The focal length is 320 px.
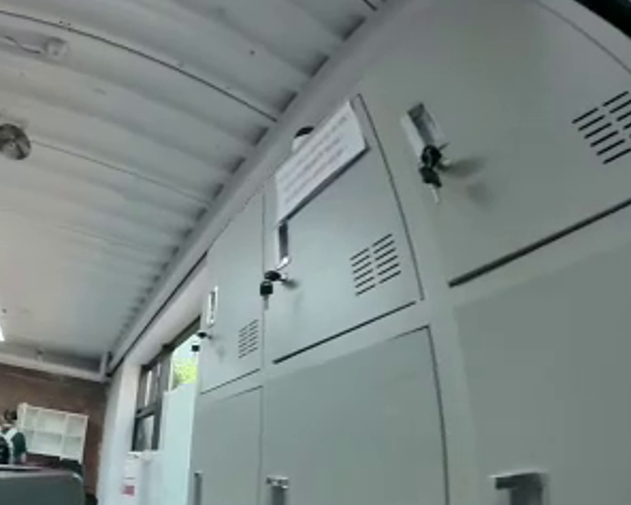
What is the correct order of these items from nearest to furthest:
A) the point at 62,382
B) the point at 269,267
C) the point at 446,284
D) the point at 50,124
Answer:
the point at 446,284
the point at 269,267
the point at 50,124
the point at 62,382

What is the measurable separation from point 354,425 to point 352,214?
0.284m

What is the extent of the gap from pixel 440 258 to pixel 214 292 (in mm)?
572

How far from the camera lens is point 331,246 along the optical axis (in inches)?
19.04

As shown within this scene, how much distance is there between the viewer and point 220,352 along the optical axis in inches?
24.57

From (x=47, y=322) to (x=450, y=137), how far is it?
14.142 ft

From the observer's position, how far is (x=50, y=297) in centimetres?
261.1

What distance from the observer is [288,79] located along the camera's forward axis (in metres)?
1.605

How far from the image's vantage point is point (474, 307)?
0.288 metres

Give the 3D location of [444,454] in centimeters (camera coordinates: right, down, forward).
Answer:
(12.1, 16.5, 24.1)

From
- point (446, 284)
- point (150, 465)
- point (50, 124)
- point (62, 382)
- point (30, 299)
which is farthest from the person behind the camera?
point (62, 382)

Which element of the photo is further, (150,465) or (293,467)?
(150,465)

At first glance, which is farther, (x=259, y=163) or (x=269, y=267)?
(x=259, y=163)

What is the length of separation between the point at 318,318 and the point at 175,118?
162.1cm

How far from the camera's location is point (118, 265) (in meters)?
2.465

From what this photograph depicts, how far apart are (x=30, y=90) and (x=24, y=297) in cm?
240.6

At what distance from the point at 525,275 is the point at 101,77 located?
6.019 ft

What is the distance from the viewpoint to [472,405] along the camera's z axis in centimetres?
24.6

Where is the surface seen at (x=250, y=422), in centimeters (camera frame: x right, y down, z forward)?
(-9.8, 26.8, 45.3)

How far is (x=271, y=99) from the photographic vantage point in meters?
1.670

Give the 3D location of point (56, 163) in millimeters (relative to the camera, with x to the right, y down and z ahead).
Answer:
(-1492, -653, 1620)

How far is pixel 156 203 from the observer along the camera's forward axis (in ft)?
6.744

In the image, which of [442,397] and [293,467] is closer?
[442,397]
